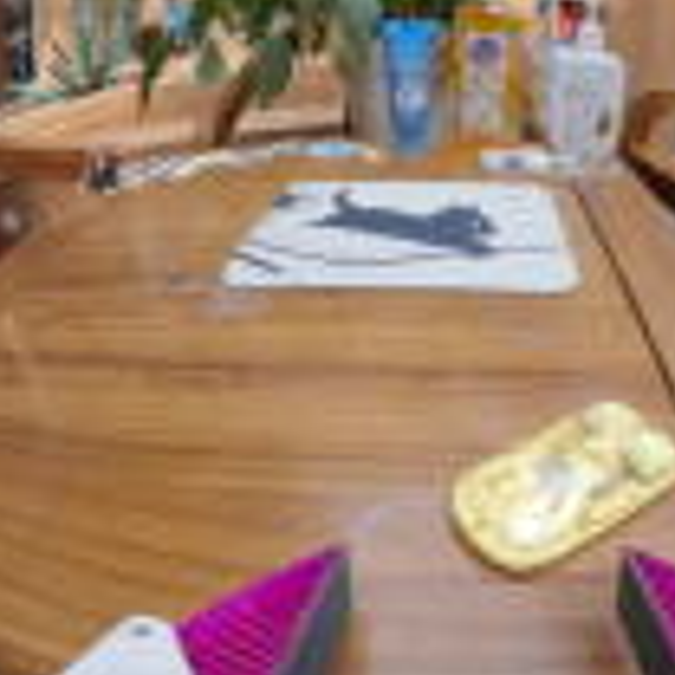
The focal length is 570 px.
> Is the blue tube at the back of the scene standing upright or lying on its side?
Standing upright
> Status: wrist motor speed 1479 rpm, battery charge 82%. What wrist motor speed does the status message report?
1479 rpm
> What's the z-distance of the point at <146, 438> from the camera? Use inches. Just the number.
11.4
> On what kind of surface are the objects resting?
A brown wooden tabletop
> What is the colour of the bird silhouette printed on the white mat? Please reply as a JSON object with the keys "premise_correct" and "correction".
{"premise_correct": false, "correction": "The silhouette on the white mat is a dark grey cat, not a bird."}
